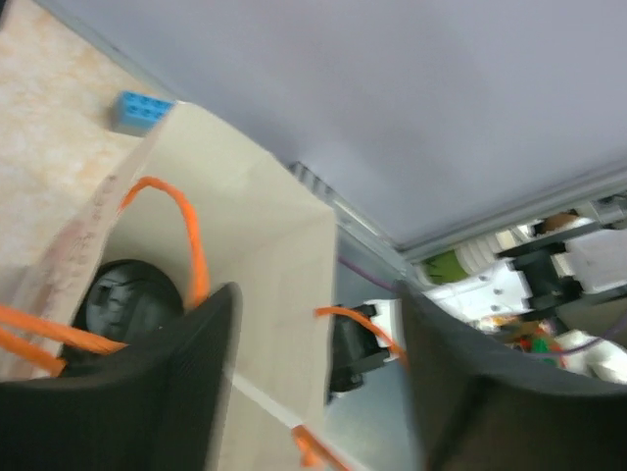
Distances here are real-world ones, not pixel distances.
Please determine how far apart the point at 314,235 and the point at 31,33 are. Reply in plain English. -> The segment joining the point at 314,235 and the point at 31,33 has a length of 16.2 inches.
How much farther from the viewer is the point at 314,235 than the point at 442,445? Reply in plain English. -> The camera's distance to the point at 314,235 is greater than its distance to the point at 442,445 by 7.3 inches.
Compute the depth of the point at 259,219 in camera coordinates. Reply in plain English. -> Seen from the camera, the point at 259,219 lies at a depth of 11.3 inches.
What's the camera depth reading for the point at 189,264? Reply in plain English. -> The z-distance from the camera to the point at 189,264 is 13.3 inches.
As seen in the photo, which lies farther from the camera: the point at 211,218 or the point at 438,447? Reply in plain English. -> Between the point at 211,218 and the point at 438,447, the one lying at greater depth is the point at 211,218.
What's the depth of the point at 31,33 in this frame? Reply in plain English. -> Along the camera's viewing axis, the point at 31,33 is 17.7 inches out.
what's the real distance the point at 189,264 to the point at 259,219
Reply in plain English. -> Straight-line distance, the point at 189,264 to the point at 259,219: 3.5 inches.
